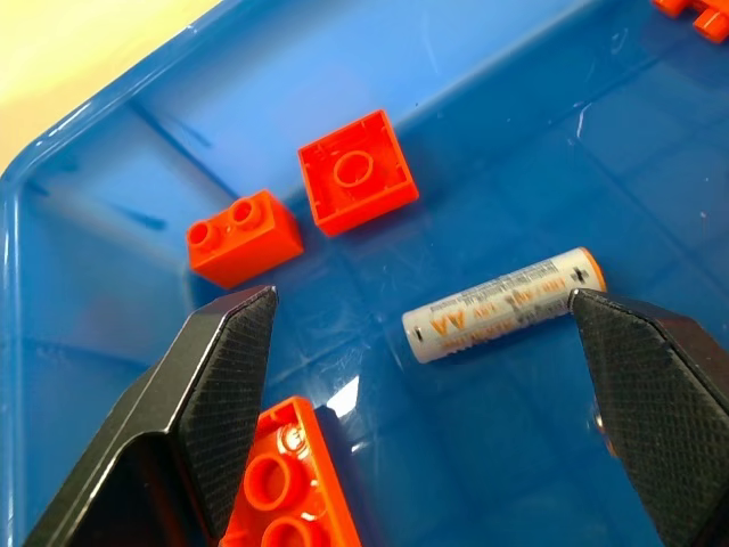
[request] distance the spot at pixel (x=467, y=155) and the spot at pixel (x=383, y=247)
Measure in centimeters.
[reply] 4.2
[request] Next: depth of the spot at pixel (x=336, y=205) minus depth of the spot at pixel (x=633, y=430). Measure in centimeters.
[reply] 6.8
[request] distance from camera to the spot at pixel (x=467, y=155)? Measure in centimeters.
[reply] 14.9
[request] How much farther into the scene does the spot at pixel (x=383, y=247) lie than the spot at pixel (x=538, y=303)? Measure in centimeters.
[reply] 3.3
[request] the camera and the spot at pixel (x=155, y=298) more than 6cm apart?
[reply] Yep
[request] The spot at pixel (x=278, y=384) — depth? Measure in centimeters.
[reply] 13.9
